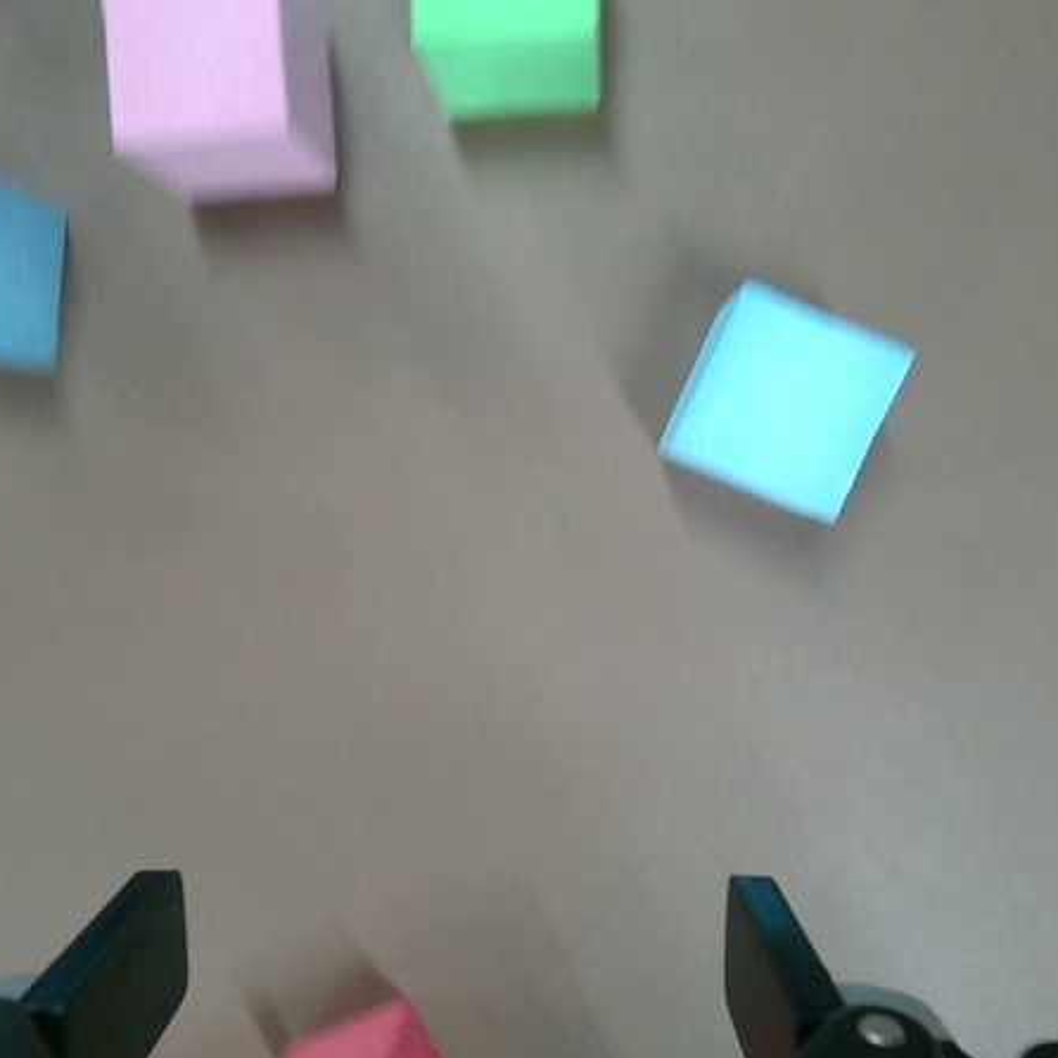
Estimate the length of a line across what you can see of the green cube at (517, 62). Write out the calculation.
Actual span ≈ 6.1 cm
Opposite edges: (423, 62), (601, 62)
Apparent span = 601 - 423 = 178 px
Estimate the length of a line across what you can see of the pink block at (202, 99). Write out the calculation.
Actual span ≈ 8.2 cm
Opposite edges: (109, 106), (331, 90)
Apparent span = sqrt((331 - 109)^2 + (106 - 90)^2) = 223 px
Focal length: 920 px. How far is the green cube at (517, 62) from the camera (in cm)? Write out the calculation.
Depth = focal length * actual span / apparent span = 920 * 6.1 / 178 = 31.5 cm
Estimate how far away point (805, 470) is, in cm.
30.5
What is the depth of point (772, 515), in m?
0.366
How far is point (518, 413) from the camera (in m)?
0.370
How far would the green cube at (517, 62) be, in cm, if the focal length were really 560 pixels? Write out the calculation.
Depth = focal length * actual span / apparent span = 560 * 6.1 / 178 = 19.2 cm
